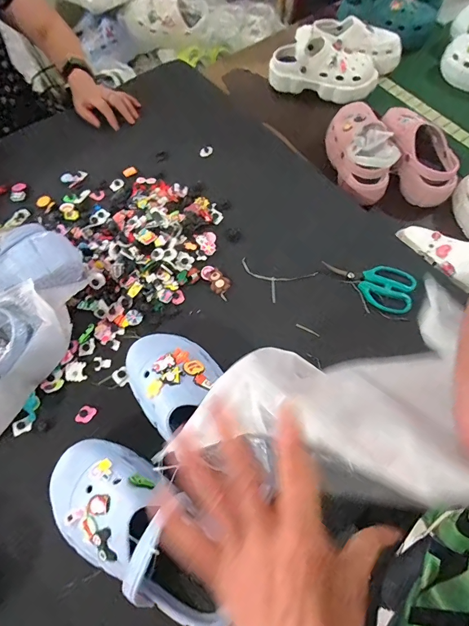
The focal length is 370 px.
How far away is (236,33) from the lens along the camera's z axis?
3.999 feet

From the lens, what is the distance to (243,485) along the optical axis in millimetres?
224

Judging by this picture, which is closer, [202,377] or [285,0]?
[202,377]

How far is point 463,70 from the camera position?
97.9 cm

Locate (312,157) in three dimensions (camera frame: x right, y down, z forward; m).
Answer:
(0.234, -0.468, 1.114)

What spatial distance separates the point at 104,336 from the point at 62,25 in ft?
2.772

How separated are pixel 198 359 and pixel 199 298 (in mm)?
154

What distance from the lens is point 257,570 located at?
204 mm

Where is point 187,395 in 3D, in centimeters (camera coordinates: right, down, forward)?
(-5.5, 9.7, 43.7)

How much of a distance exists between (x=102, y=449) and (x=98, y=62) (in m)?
1.165

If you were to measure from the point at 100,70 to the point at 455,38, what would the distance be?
1.037m

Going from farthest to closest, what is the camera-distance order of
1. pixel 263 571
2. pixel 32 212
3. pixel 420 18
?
pixel 420 18 > pixel 32 212 > pixel 263 571

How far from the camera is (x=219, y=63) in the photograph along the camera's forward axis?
1.140m

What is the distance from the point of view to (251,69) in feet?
3.533

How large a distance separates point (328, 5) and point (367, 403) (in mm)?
1867

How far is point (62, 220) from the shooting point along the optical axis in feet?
2.285

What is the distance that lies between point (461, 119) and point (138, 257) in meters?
1.031

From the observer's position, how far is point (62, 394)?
0.546 metres

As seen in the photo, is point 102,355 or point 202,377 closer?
point 202,377

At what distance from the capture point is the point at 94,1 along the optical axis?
0.970 meters

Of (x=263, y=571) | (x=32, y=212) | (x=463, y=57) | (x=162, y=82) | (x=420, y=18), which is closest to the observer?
(x=263, y=571)

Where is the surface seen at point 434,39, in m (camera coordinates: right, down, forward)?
(0.596, -0.813, 1.103)

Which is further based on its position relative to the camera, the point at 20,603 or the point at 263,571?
the point at 20,603
